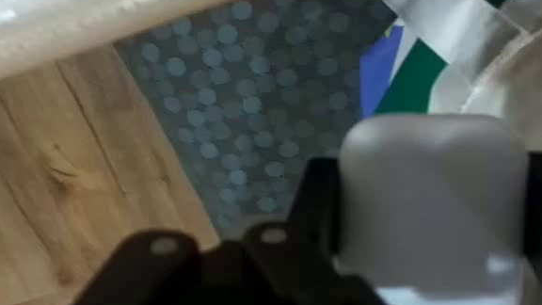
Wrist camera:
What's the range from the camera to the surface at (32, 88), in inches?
41.2 in
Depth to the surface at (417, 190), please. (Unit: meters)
0.149 m
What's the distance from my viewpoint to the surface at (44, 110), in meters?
1.060 m
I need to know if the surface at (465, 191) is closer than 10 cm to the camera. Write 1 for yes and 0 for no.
0
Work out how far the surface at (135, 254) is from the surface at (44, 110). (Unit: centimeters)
99.8 cm
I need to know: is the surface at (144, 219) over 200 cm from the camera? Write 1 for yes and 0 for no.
0
